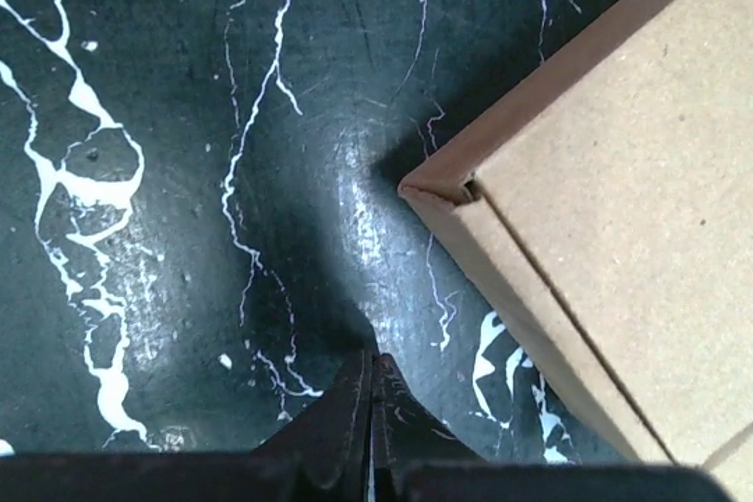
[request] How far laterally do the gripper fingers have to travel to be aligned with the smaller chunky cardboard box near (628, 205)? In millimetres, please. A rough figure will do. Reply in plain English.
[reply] Around 51 mm right.
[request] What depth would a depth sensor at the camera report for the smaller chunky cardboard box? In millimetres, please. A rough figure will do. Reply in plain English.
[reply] Depth: 105 mm.
